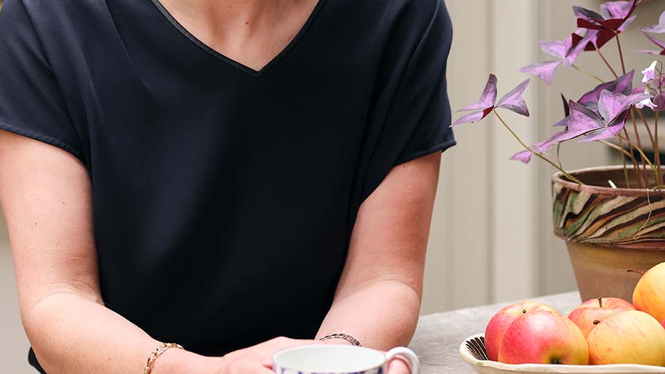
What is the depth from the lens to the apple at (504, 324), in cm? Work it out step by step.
Opposite edges: (487, 358), (554, 307)
Real size across the view ≈ 7.5 cm
Size in pixels = √((554 − 487)² + (358 − 307)²) = 84 px
Focal length ≈ 1290 px
Depth = focal length × real size ÷ size in pixels = 1290 × 7.5 ÷ 84 = 115.2 cm
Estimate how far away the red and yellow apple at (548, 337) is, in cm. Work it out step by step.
Opposite edges: (499, 346), (587, 347)
Real size across the view ≈ 7.7 cm
Size in pixels = √((587 − 499)² + (347 − 346)²) = 88 px
Depth = focal length × real size ÷ size in pixels = 1290 × 7.7 ÷ 88 = 112.9 cm
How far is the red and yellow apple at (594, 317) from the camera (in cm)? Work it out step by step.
Opposite edges: (578, 328), (625, 300)
Real size across the view ≈ 4.9 cm
Size in pixels = √((625 − 578)² + (328 − 300)²) = 55 px
Depth = focal length × real size ÷ size in pixels = 1290 × 4.9 ÷ 55 = 114.9 cm
